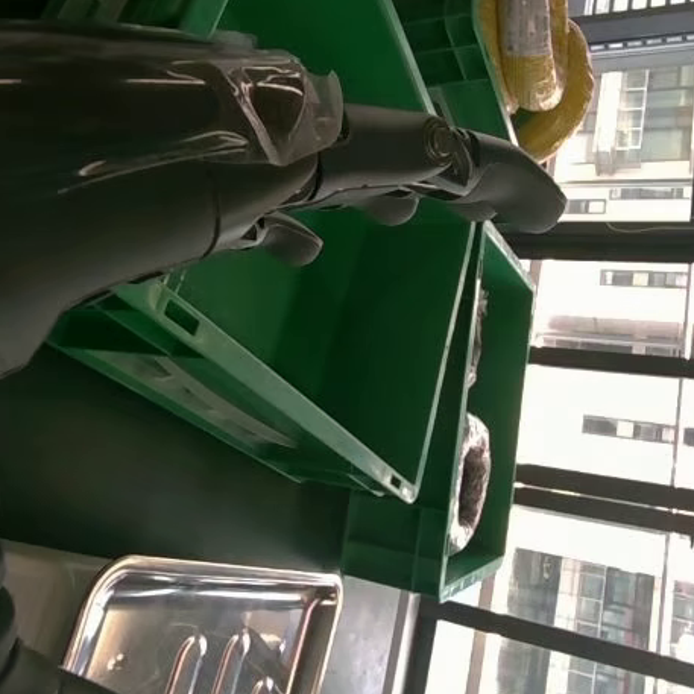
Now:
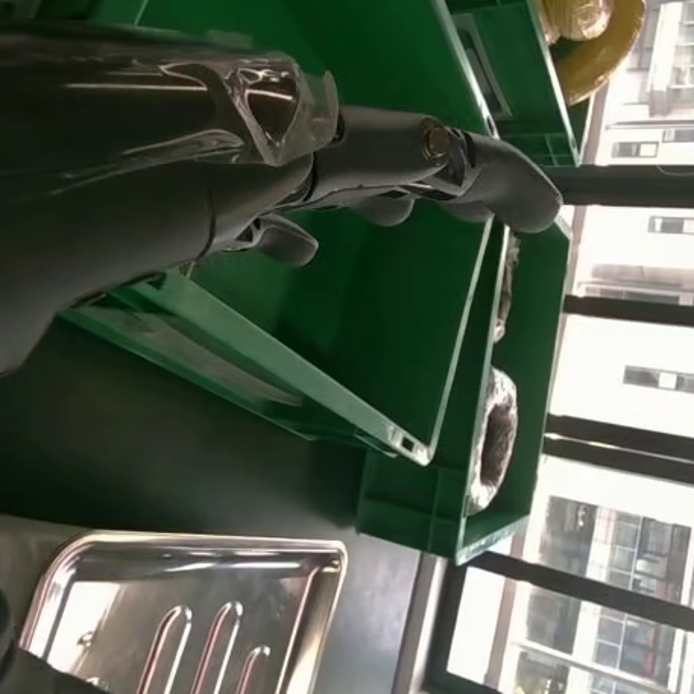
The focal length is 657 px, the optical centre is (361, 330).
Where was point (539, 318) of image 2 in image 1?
[507, 364]
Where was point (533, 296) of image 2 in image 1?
[501, 345]
